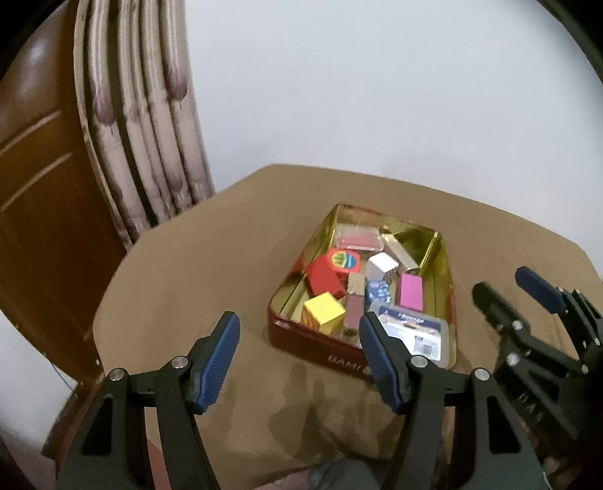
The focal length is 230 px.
Operator: Distance of the red tin seen at (312, 348) from the lens? I need it in cm. Just the number.
Robot: 18.8
Operator: Relative to the camera, is the point at (391, 146) nearer than the yellow block seen at (324, 313)? True or false?
Robot: False.
Operator: What distance separates the point at (314, 217) from the camera? I need it in cm. Just the number.
Robot: 43.4
Operator: Compute the depth difference, the point at (254, 178) minus the point at (382, 370). I need it in cm. Just the number.
Robot: 51.3
